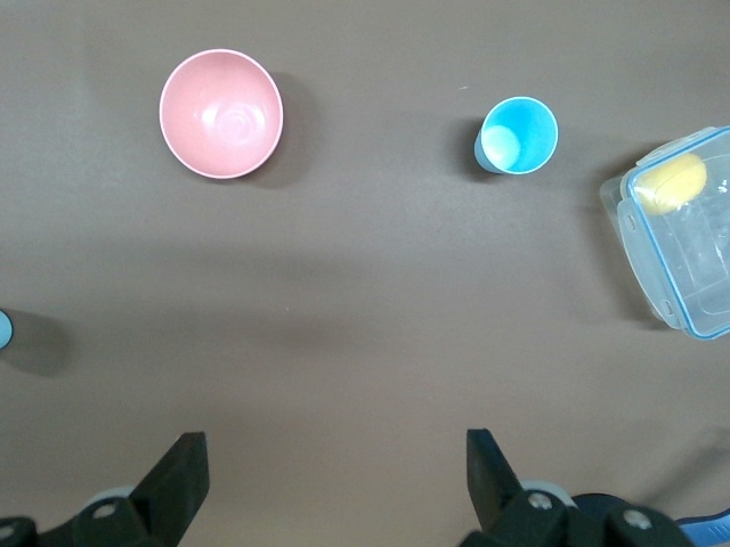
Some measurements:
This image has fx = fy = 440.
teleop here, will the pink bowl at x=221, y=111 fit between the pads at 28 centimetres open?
yep
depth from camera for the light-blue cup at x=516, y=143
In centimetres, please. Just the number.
51.0
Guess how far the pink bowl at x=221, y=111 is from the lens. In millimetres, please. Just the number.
508
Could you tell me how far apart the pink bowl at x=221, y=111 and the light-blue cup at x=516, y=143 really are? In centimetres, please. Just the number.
34.3
